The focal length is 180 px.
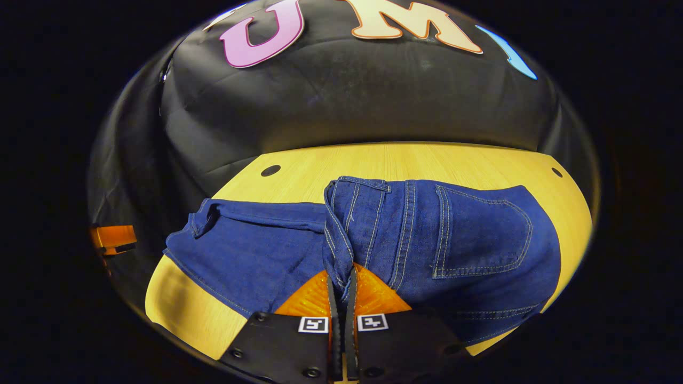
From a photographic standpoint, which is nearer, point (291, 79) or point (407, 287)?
point (407, 287)

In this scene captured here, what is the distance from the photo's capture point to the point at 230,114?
1.080 ft

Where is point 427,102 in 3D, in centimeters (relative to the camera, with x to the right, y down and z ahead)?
(17.3, -21.6, 26.6)

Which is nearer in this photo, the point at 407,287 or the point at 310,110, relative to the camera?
the point at 407,287

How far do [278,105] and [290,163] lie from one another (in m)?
0.162

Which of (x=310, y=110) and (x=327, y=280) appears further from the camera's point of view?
(x=310, y=110)

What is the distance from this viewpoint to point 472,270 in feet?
0.355

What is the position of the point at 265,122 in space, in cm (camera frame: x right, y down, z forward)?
(-19.1, -20.7, 35.8)

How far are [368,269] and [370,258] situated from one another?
12 mm

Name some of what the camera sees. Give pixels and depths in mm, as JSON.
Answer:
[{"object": "waist", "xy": [341, 234], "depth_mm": 145}, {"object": "table", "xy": [426, 160], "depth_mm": 285}]

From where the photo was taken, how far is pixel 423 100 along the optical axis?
26.4cm

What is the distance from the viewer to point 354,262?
132 mm

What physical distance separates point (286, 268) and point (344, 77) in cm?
36.9

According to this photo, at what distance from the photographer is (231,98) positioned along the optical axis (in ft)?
0.956

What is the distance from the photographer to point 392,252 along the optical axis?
0.448 feet

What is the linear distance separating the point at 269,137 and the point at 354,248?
1.268ft

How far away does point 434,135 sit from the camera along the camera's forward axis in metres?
0.321

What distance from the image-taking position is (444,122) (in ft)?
0.948
